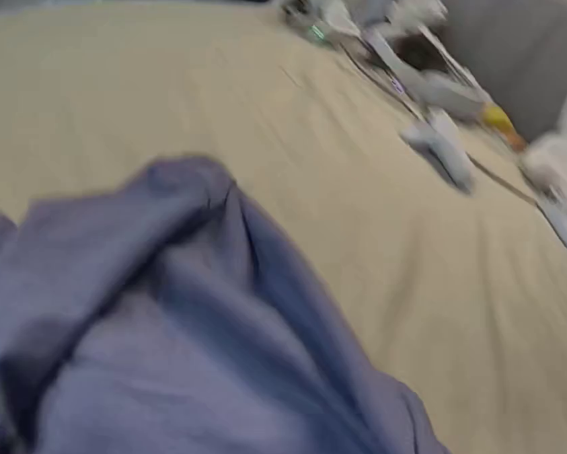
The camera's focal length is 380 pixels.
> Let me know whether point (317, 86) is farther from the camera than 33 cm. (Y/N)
Y
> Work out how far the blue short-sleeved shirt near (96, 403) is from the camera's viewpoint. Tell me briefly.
About 13.0 cm.
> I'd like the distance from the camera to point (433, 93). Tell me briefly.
Maybe 58.0 cm.
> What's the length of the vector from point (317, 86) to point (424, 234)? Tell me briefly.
Straight line: 30.3 cm.
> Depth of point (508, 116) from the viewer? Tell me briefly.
71.0 cm or so.
